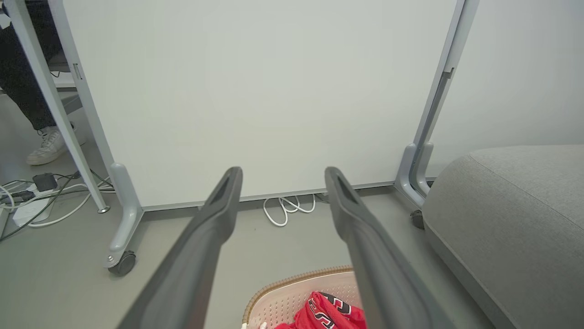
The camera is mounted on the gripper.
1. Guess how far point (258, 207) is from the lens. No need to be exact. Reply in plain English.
The depth is 839 mm.
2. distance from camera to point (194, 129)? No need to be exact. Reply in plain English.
Maybe 618 mm.
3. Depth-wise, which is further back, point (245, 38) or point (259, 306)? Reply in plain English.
That's point (245, 38).
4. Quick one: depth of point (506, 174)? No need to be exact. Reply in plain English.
About 455 mm.
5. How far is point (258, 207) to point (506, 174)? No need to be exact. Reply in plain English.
Estimated: 710 mm.
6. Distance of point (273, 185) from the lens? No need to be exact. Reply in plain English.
It's roughly 766 mm from the lens.
